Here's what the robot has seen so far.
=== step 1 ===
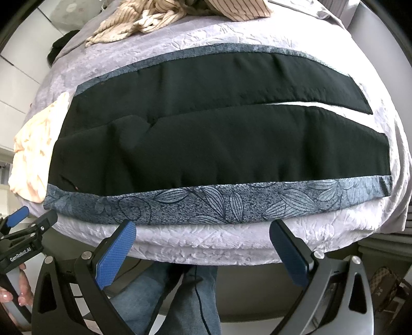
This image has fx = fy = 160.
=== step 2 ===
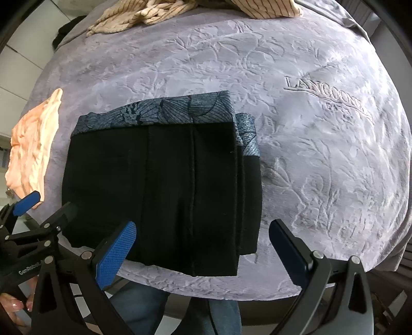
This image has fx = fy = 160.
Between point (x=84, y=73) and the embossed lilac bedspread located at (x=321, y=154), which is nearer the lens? the embossed lilac bedspread located at (x=321, y=154)
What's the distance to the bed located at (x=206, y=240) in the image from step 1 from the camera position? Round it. 21 cm
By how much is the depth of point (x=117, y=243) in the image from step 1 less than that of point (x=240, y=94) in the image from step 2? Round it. 13 cm
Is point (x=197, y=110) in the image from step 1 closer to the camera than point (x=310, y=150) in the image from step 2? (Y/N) N
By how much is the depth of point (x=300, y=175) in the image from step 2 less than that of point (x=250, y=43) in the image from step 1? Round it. 8 cm
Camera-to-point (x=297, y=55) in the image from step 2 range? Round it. 19 cm
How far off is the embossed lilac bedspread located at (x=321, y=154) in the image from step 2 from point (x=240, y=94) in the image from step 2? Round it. 15 cm
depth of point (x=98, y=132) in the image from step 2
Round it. 17 cm
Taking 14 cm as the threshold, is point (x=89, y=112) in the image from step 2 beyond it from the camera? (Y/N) Y
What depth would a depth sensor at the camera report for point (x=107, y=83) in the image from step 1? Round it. 28 cm
